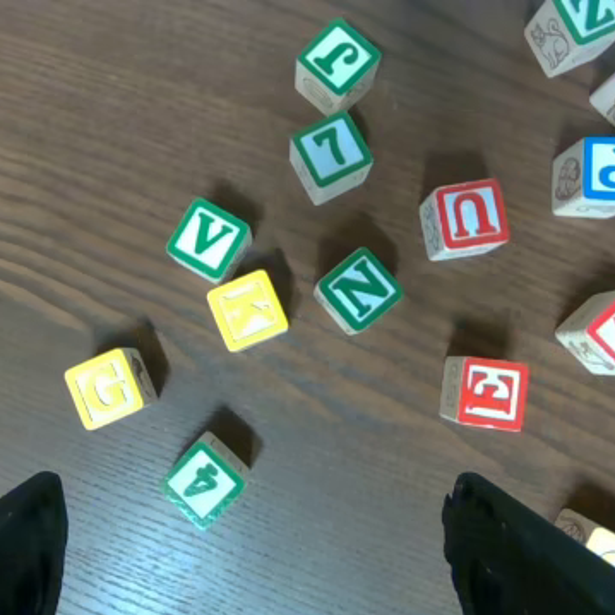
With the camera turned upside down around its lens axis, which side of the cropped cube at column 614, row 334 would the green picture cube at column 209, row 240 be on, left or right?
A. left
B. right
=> B. right
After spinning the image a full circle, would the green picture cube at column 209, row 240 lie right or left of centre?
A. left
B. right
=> A. left
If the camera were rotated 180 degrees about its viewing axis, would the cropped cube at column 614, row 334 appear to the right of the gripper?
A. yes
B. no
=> B. no
